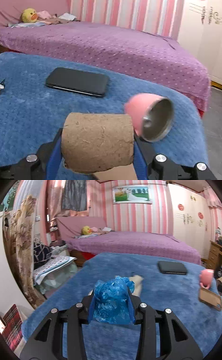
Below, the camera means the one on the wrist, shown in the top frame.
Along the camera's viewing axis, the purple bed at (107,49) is 938 mm out.
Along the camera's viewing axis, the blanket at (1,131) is 190 mm out.
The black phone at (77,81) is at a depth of 345 mm.
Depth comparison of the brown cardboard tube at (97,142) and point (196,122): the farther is point (196,122).
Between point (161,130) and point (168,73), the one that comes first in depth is point (161,130).
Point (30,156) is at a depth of 68 mm.
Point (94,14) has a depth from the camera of 2678 mm.
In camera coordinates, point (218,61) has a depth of 1922 mm.
